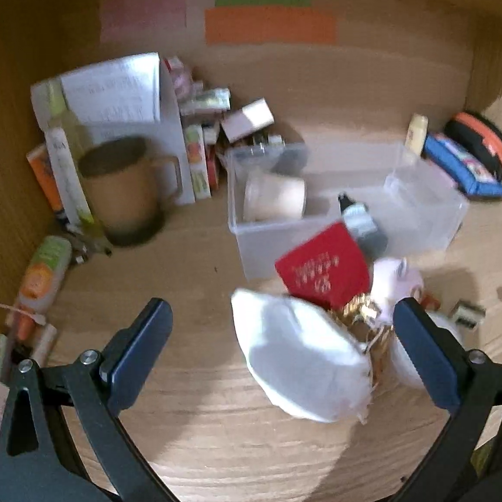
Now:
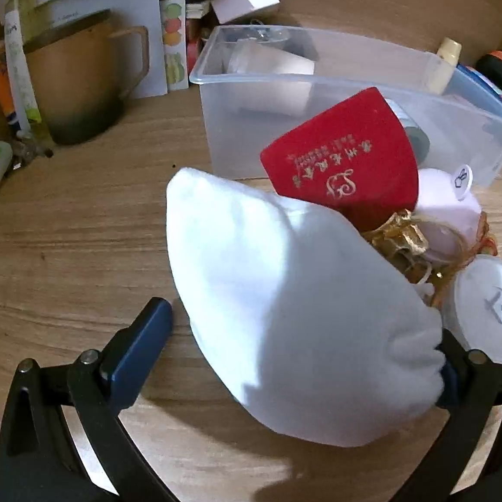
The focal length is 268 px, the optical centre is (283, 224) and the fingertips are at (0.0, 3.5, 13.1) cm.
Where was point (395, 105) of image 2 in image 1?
[361, 213]
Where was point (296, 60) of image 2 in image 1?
[291, 183]
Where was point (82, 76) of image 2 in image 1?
[134, 200]
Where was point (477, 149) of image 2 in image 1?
[436, 220]
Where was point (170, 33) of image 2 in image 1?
[193, 155]
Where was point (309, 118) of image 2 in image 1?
[302, 242]
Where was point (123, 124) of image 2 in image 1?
[166, 231]
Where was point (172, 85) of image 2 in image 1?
[198, 194]
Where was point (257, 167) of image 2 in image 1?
[273, 270]
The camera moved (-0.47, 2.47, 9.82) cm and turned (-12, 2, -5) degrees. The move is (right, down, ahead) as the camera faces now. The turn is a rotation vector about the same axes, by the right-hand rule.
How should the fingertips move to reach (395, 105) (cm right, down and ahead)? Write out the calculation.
Same point in image 1: (361, 213)
Lens distortion: too large to triangulate
Depth by eye ≈ 13.7 cm
Right of the camera ≈ 6.6 cm
Down from the camera ≈ -7.1 cm
From the fingertips = (right, down, depth) − fingertips = (6.6, -7.1, 13.7) − (0.0, 3.5, 13.1) = (6.6, -10.6, 0.6) cm
If I closed now, would that point be between the fingertips? no
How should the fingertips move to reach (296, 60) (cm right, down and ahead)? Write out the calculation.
Same point in image 1: (291, 183)
Lens distortion: too large to triangulate
Depth by eye ≈ 18.3 cm
Right of the camera ≈ 1.0 cm
Down from the camera ≈ -13.0 cm
From the fingertips = (right, down, depth) − fingertips = (1.0, -13.0, 18.3) − (0.0, 3.5, 13.1) = (1.0, -16.5, 5.2) cm
If I closed now, would that point be between the fingertips? no
